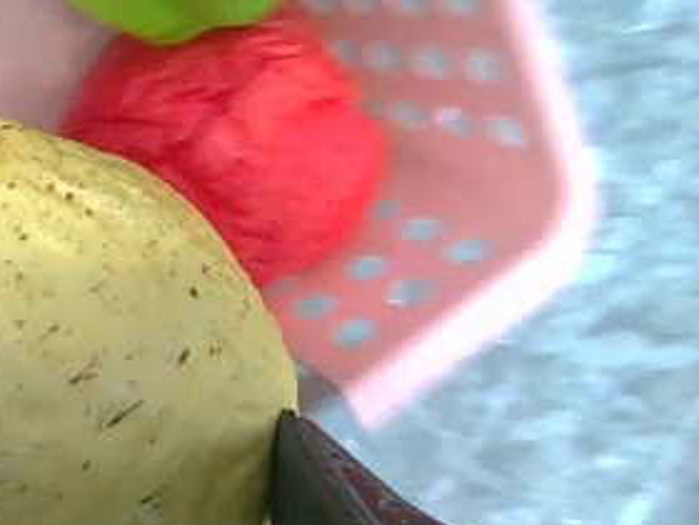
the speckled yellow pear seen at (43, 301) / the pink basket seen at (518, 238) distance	0.127m.
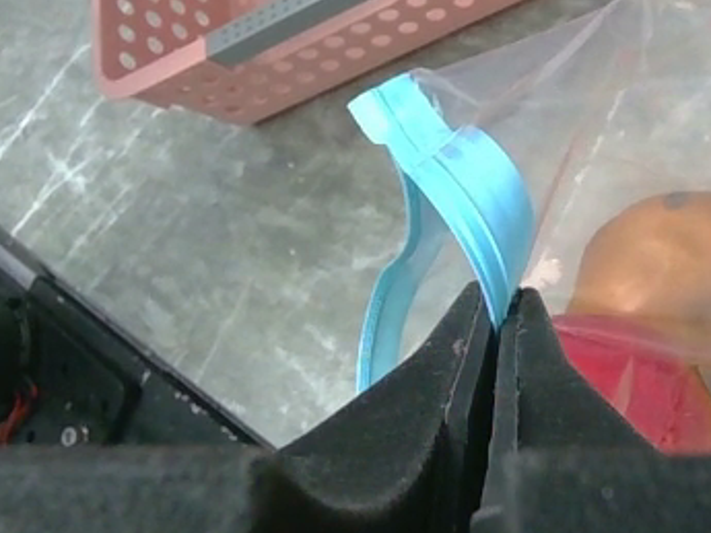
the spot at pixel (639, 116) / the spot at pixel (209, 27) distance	0.249m.
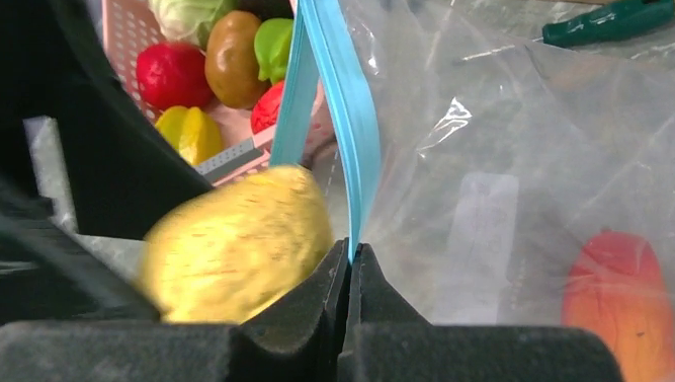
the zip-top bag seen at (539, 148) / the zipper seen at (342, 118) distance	0.236m.
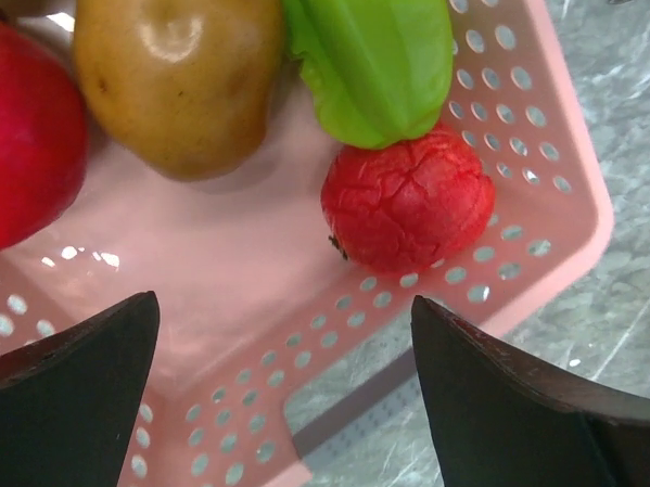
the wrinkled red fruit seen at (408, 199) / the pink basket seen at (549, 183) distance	0.056m.
